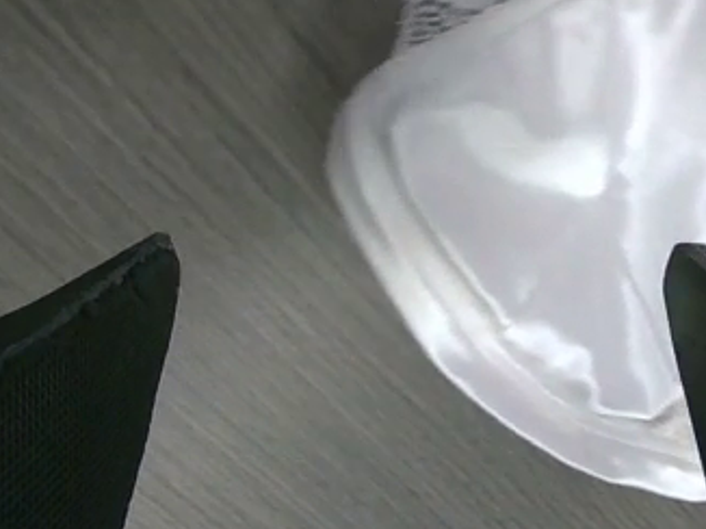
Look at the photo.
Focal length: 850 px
[INFO] the white bra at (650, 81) approach depth from the fingertips: 2.7 inches.
[INFO] gripper lateral delta to the white bra: Right: 2.2 inches.
